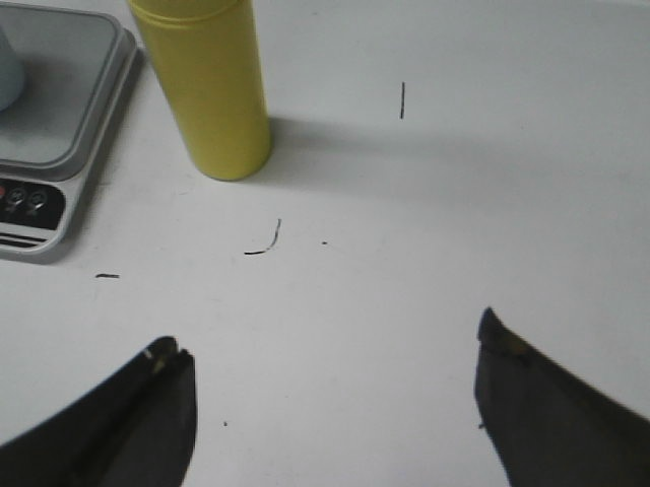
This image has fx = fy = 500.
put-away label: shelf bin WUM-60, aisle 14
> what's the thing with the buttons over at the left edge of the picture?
it looks like a small digital scale.
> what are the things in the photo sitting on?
a white surface with some black marks
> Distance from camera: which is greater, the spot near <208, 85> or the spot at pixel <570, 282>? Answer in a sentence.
Of the pair the spot near <208, 85> and the spot at pixel <570, 282>, the one farther out is the spot at pixel <570, 282>.
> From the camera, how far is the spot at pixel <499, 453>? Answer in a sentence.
The z-distance from the camera to the spot at pixel <499, 453> is 0.104 m.
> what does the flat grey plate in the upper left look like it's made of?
it looks like it's made of metal.
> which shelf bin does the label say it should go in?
it should go in shelf bin WUM-60.
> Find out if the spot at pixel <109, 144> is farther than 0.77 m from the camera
No.
